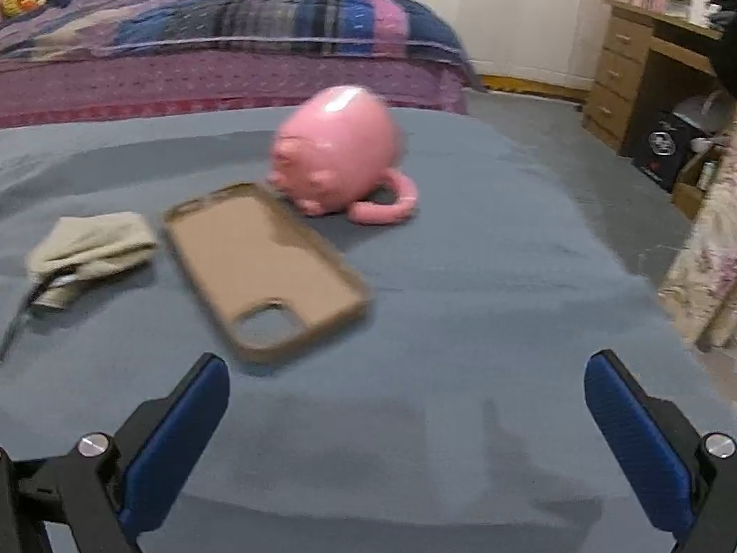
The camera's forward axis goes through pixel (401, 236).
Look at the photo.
position of the pink piggy bank wrt camera, x right, y down, z forward, units centimetres?
(-4.2, -4.4, 26.5)
